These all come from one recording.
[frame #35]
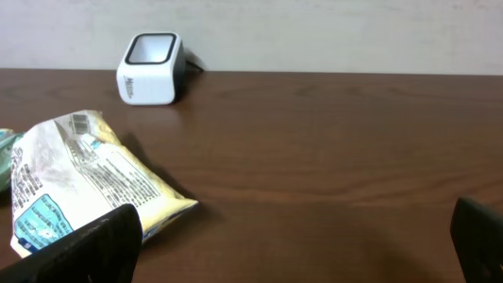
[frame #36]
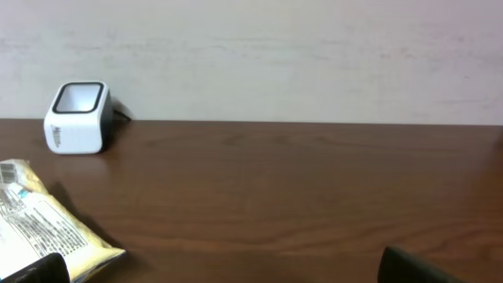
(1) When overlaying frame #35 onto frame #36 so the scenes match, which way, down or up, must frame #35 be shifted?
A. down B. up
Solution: A. down
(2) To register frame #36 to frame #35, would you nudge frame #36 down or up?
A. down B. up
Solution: B. up
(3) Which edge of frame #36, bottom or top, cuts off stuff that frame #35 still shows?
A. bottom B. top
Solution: A. bottom
